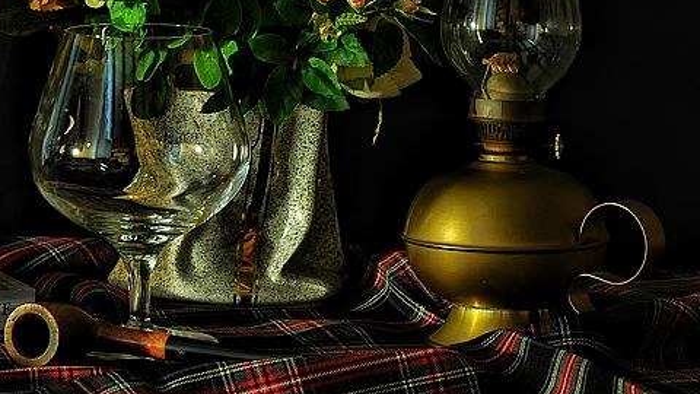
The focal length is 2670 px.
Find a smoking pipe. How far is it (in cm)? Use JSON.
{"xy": [92, 333], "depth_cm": 133.5}
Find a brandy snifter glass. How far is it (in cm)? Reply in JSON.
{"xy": [137, 140], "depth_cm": 133.0}
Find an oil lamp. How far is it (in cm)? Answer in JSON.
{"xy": [508, 73], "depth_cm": 137.1}
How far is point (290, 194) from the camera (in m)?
1.453
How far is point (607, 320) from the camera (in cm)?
135.4
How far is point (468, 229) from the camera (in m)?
1.342
